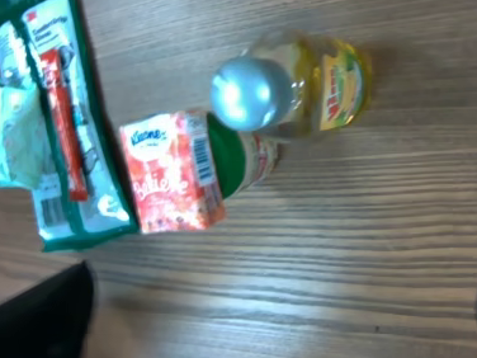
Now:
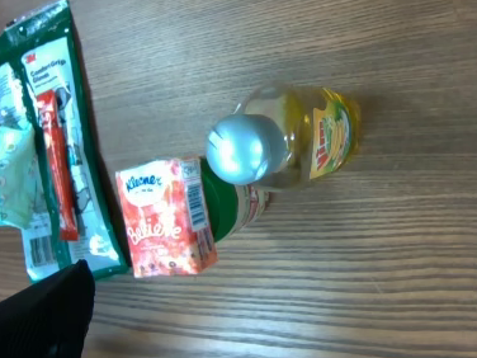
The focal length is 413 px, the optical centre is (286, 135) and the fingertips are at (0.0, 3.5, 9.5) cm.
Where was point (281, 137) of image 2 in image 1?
[290, 83]
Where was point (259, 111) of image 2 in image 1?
[266, 55]
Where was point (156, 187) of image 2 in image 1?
[161, 141]
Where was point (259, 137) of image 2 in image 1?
[266, 81]
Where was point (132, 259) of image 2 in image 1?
[140, 215]
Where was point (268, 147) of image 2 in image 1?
[276, 92]
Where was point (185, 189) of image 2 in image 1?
[191, 143]
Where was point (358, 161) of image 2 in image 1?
[370, 116]
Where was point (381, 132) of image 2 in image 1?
[394, 86]
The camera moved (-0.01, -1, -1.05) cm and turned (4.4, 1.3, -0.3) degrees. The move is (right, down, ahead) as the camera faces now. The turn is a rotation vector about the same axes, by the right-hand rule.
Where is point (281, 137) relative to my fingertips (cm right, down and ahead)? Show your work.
Match in image 1: (290, 83)
Lens distortion: small
Corrected for the turn = (290, 83) rotated by (-4.4, -1.3, 0.3) degrees = (281, 115)
Shift in y = 115 − 137 = -22 px
Pixels from centre = 115 − 135 = -20 px
Depth = (focal length × move down − pixels from centre × move ahead) / shift = (413 × (-1) − (-20) × (-1.05)) / (-22) = (-413 − 21) / (-22) = -434 / (-22) = 19.7 cm
Right of the camera = (x − centre x) × depth / focal length = (281 − 286) × 19.7 / 413 = -0.2 cm
Down from the camera = (y − centre y) × depth / focal length = (137 − 135) × 19.7 / 413 = 0.1 cm
From the fingertips = (right, down, depth) − fingertips = (-0.2, 0.1, 19.7) − (0.0, 3.5, 9.5) = (-0.2, -3.4, 10.2) cm
Would closing now pinch that exact spot? no
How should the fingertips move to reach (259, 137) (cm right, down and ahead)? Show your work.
Match in image 1: (266, 81)
Lens distortion: small
Corrected for the turn = (266, 81) rotated by (-4.4, -1.3, 0.3) degrees = (257, 113)
Shift in y = 113 − 137 = -24 px
Pixels from centre = 113 − 135 = -22 px
Depth = (focal length × move down − pixels from centre × move ahead) / shift = (413 × (-1) − (-22) × (-1.05)) / (-24) = (-413 − 23.1) / (-24) = -436.1 / (-24) = 18.2 cm
Right of the camera = (x − centre x) × depth / focal length = (259 − 286) × 18.2 / 413 = -1.2 cm
Down from the camera = (y − centre y) × depth / focal length = (137 − 135) × 18.2 / 413 = 0.1 cm
From the fingertips = (right, down, depth) − fingertips = (-1.2, 0.1, 18.2) − (0.0, 3.5, 9.5) = (-1.2, -3.4, 8.7) cm
Would closing now pinch that exact spot? no
